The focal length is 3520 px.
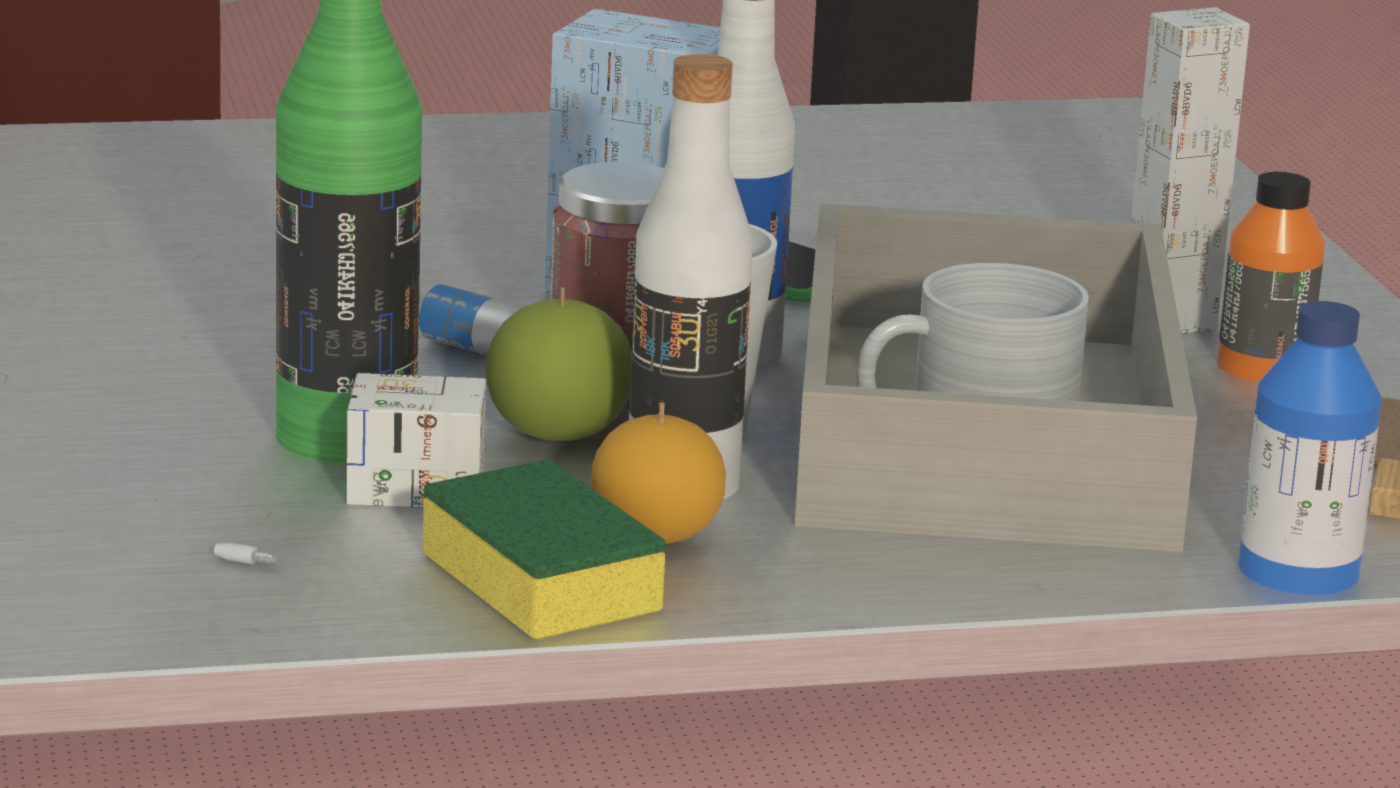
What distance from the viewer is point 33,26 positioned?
10.577 feet

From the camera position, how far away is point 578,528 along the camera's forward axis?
1.71 meters

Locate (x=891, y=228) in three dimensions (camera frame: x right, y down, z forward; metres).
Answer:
(0.112, -0.097, 2.060)

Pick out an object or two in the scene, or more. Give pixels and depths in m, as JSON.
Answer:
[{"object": "plug", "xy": [243, 553], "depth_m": 1.741}]

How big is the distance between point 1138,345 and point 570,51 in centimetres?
37.3

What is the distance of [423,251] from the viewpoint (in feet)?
7.16

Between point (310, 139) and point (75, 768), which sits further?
point (75, 768)

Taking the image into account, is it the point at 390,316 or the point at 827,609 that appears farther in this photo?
the point at 390,316

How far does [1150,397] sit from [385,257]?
42.8 centimetres

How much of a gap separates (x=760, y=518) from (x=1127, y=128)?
2.485 ft

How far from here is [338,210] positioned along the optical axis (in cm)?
181.6

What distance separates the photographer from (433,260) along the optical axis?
2.17 metres

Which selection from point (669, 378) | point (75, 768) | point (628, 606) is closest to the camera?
point (628, 606)

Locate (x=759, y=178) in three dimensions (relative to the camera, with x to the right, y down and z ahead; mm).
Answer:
(33, -121, 1980)

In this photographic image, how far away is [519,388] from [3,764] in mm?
1086

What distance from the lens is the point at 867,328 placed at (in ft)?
6.83

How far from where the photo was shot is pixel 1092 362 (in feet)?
6.72

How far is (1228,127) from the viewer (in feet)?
6.78
